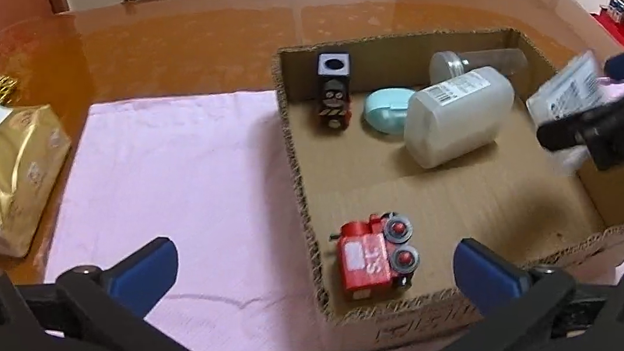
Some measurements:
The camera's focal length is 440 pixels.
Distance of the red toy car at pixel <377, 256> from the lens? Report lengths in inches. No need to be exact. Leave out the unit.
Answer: 10
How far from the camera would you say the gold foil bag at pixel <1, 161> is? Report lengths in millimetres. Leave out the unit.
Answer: 290
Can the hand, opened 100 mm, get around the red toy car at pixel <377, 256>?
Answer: Yes
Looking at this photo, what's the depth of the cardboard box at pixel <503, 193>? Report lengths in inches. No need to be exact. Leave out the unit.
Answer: 13
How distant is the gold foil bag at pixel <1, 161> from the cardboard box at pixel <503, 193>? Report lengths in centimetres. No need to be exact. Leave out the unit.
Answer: 41
